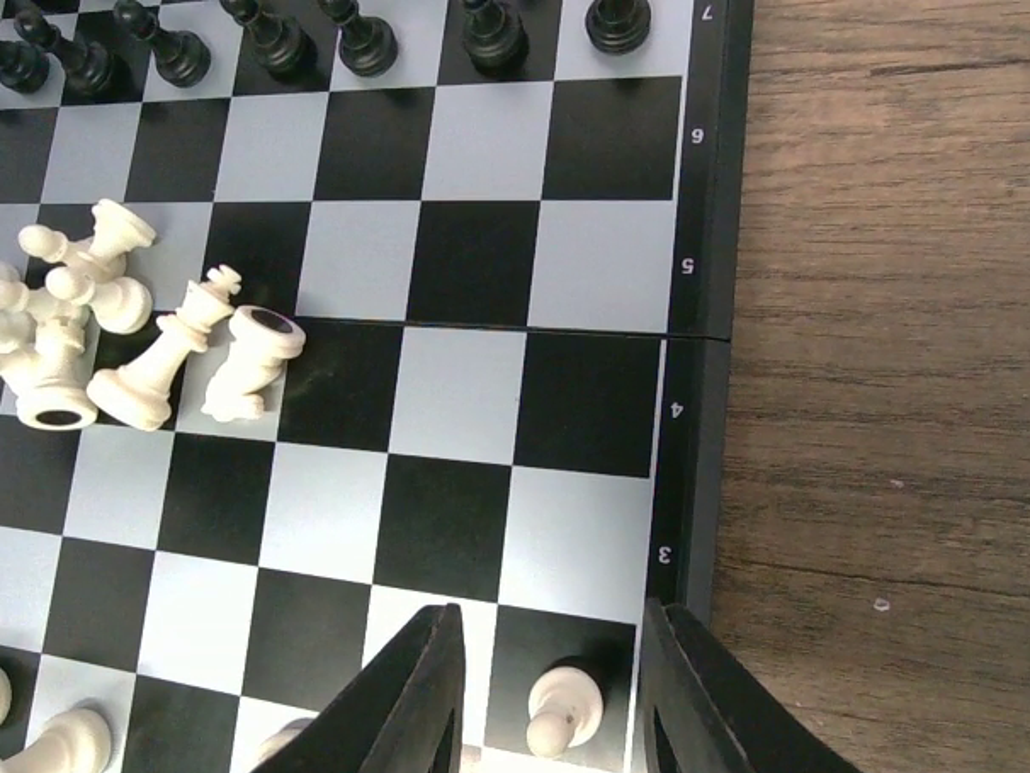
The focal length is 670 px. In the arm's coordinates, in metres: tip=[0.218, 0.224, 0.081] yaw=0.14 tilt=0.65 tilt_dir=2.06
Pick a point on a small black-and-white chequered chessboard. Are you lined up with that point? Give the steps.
Small black-and-white chequered chessboard: at (488, 437)
Where the gripper would land if it went straight down: (610, 603)
Error right in the picture ≈ -0.028 m
Error up in the picture ≈ 0.037 m
Picture right, in the arm's axes = (cos(yaw), sin(yaw)) = (cos(0.14), sin(0.14)) = (0.990, 0.140)
Picture up, in the arm's axes = (-sin(yaw), cos(yaw)) = (-0.140, 0.990)
Move = error right * picture right + error up * picture up = -0.028 * (0.990, 0.140) + 0.037 * (-0.140, 0.990) = (-0.033, 0.033) m
Target = tip + move = (0.218, 0.224) + (-0.033, 0.033) = (0.185, 0.257) m
Distance to move = sqrt((-0.033)^2 + 0.033^2) = 0.047 m
Lined up (within 0.02 m)? 0.047 >= 0.02, so no
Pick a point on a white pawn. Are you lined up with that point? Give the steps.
White pawn: at (565, 697)
Where the gripper would land if it went straight down: (610, 603)
Error right in the picture ≈ -0.009 m
Error up in the picture ≈ -0.018 m
Picture right, in the arm's axes = (cos(yaw), sin(yaw)) = (cos(0.14), sin(0.14)) = (0.990, 0.140)
Picture up, in the arm's axes = (-sin(yaw), cos(yaw)) = (-0.140, 0.990)
Move = error right * picture right + error up * picture up = -0.009 * (0.990, 0.140) + (-0.018) * (-0.140, 0.990) = (-0.006, -0.019) m
Target = tip + move = (0.218, 0.224) + (-0.006, -0.019) = (0.212, 0.205) m
Distance to move = sqrt((-0.006)^2 + (-0.019)^2) = 0.01992 m
Lined up (within 0.02 m)? 0.01992 < 0.02, so yes
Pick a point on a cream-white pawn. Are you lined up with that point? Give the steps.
Cream-white pawn: at (65, 756)
Where the gripper would land if it went straight down: (610, 603)
Error right in the picture ≈ -0.133 m
Error up in the picture ≈ -0.040 m
Picture right, in the arm's axes = (cos(yaw), sin(yaw)) = (cos(0.14), sin(0.14)) = (0.990, 0.140)
Picture up, in the arm's axes = (-sin(yaw), cos(yaw)) = (-0.140, 0.990)
Move = error right * picture right + error up * picture up = -0.133 * (0.990, 0.140) + (-0.040) * (-0.140, 0.990) = (-0.126, -0.058) m
Target = tip + move = (0.218, 0.224) + (-0.126, -0.058) = (0.092, 0.166) m
Distance to move = sqrt((-0.126)^2 + (-0.058)^2) = 0.139 m
Lined up (within 0.02 m)? 0.139 >= 0.02, so no
